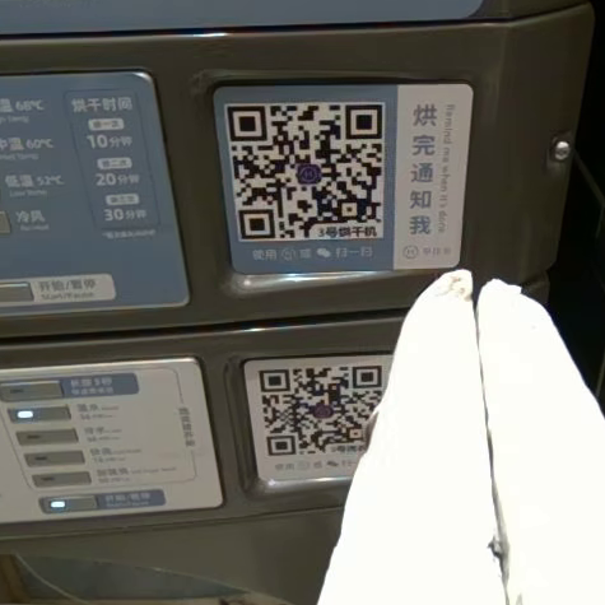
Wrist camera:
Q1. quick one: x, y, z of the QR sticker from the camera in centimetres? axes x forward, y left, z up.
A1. (33.1, 3.8, 8.6)

